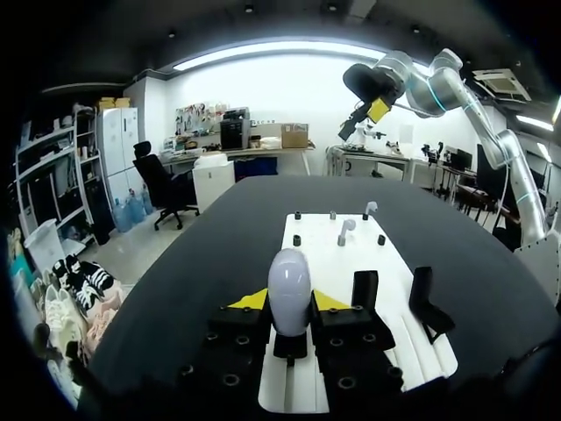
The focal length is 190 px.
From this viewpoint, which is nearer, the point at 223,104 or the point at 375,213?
the point at 375,213

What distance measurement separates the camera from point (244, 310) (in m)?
0.09

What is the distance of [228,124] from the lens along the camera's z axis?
2295mm

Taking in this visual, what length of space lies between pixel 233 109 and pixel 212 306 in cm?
304.1

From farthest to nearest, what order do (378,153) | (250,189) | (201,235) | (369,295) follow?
(378,153), (250,189), (201,235), (369,295)

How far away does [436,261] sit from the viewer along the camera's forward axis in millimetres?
207

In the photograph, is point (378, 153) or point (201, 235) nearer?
point (201, 235)

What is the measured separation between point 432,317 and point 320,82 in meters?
3.32

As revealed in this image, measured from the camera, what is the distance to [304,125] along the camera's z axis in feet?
7.21

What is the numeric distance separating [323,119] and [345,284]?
3.06 metres

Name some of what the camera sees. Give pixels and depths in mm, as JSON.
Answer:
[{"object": "black stand", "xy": [290, 343], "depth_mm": 100}]

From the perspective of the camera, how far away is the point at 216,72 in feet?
7.63

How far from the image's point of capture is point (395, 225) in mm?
310

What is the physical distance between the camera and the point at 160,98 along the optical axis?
2335 mm

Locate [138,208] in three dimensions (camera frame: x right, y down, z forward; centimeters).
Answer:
(-227.3, -18.6, 202.1)

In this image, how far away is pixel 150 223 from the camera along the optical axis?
6.716 ft

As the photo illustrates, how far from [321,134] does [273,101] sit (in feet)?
3.20

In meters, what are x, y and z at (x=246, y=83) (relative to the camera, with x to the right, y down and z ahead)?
(-0.793, -2.336, 2.446)
